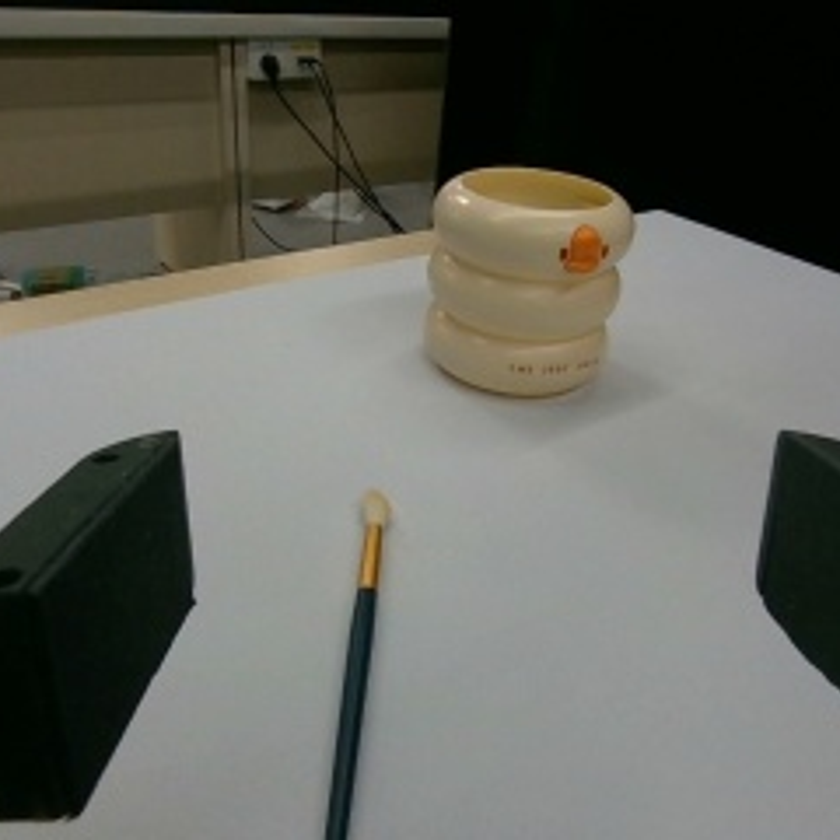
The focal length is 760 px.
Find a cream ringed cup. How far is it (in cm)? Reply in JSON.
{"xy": [533, 295], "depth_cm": 37.3}
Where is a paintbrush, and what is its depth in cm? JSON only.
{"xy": [355, 652], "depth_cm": 25.0}
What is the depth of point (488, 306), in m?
0.381
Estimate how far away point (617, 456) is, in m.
0.367
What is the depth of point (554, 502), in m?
0.333
